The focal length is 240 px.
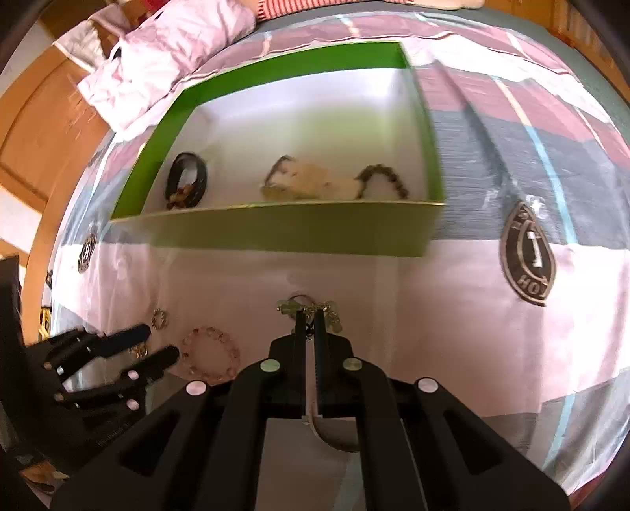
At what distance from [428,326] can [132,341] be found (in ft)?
0.754

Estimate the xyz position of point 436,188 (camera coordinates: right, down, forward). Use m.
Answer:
(0.063, -0.035, 0.107)

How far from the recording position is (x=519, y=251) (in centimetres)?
12.6

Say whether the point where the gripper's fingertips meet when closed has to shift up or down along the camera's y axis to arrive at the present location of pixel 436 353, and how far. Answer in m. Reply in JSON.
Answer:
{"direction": "down", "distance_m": 0.027}

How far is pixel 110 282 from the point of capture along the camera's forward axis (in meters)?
0.246

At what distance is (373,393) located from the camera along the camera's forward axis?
0.208 feet

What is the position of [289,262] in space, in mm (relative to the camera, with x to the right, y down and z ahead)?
(-16, 4, 184)

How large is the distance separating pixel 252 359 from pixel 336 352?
10.3 centimetres

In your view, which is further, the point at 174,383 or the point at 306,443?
the point at 174,383

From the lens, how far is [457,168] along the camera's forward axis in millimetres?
172

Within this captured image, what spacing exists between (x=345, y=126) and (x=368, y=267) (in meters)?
0.149

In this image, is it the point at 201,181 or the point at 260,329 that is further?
the point at 201,181

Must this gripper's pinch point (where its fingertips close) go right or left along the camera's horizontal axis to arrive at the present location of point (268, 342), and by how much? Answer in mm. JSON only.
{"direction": "left", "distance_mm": 32}

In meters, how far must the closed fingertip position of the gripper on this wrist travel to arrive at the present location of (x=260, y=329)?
0.061

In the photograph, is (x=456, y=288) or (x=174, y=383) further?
(x=174, y=383)

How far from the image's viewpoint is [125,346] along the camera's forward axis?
14.7 centimetres

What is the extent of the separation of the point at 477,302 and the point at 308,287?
122 millimetres

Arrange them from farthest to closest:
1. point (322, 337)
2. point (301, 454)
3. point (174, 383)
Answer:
point (174, 383), point (301, 454), point (322, 337)

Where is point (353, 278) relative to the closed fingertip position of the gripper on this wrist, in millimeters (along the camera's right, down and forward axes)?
(29, -21, 38)

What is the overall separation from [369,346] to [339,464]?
92 mm

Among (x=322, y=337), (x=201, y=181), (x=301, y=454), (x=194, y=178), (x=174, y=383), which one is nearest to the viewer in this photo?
(x=322, y=337)

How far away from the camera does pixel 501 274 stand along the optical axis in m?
0.135

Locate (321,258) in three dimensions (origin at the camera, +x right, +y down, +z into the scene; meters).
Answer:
(0.008, 0.002, 0.178)

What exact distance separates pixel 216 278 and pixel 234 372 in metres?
0.081

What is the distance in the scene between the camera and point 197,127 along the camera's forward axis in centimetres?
26.9

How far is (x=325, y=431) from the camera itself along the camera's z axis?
0.135m

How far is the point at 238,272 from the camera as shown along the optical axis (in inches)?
7.64
